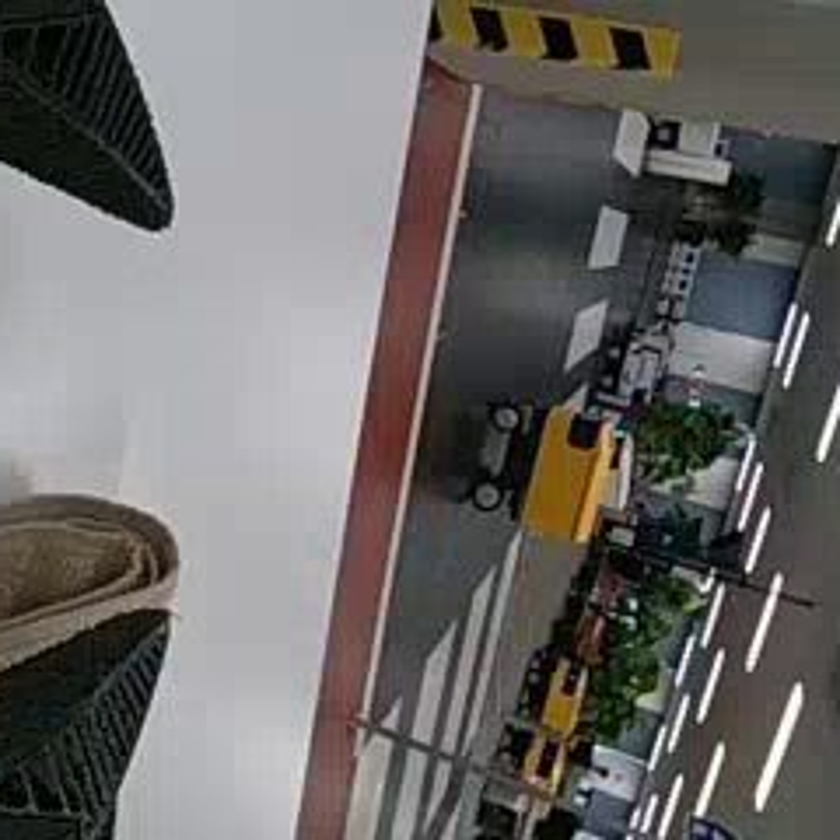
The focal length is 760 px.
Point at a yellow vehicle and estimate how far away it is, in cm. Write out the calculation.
Pixel: (551, 446)
Endpoints: (530, 526), (560, 407)
Size in pixels = sqrt((560 - 530)^2 + (526 - 407)^2) = 123 px
Real size ≈ 72.2 cm
Distance = focal length * real size / size in pixels = 760 * 72.2 / 123 = 446.1 cm
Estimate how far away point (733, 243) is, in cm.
1387.5
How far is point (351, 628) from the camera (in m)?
3.372
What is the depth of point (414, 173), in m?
2.768
